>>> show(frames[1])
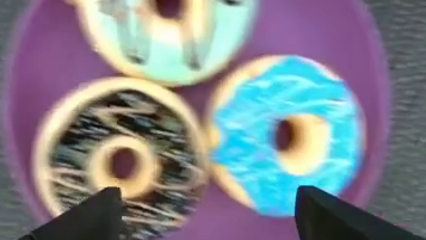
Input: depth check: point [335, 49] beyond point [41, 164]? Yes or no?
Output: yes
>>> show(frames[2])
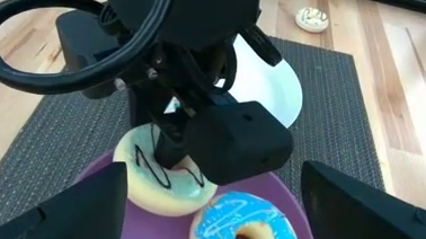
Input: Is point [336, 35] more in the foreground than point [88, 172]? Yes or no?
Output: no
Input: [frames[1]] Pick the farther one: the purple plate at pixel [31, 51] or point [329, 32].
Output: As for the purple plate at pixel [31, 51] and point [329, 32], the farther away is point [329, 32].
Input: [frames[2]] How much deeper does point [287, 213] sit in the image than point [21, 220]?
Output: Depth-wise, point [287, 213] exceeds point [21, 220] by 23.8cm.
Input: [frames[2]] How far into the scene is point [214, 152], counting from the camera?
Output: From the lens, point [214, 152] is about 19.1cm away.
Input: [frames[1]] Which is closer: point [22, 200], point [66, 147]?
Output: Depth-wise, of point [22, 200] and point [66, 147], the nearer is point [66, 147].
